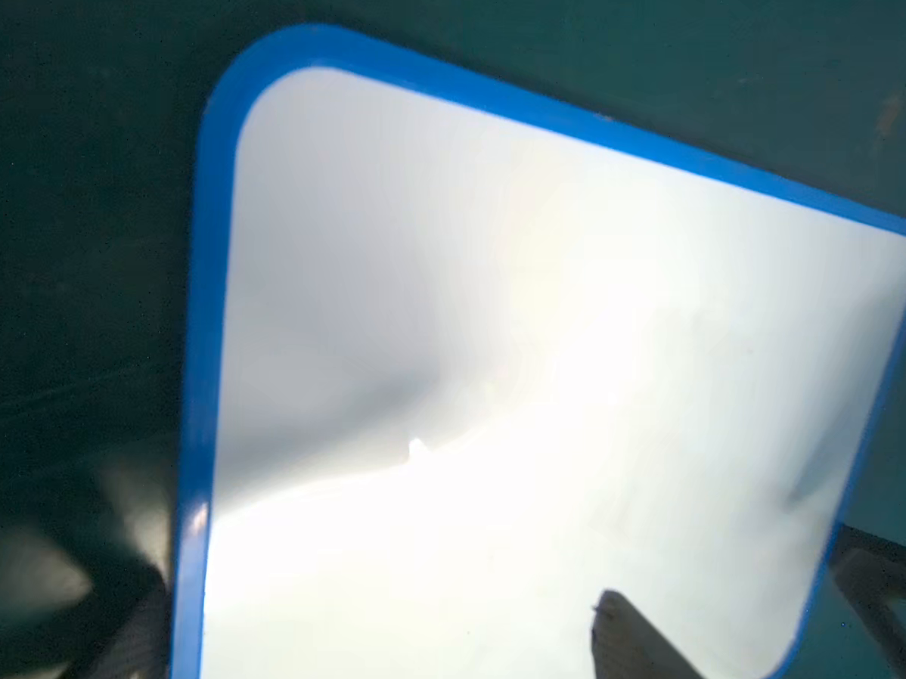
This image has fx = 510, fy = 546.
Would the blue strip seen at [307, 45] survive a crop that discards the left half of the image? -> no
Suppose someone pokes the blue strip seen at [307, 45] so it slides right in the picture; does it go away from the centre or toward the centre of the frame? -> toward the centre
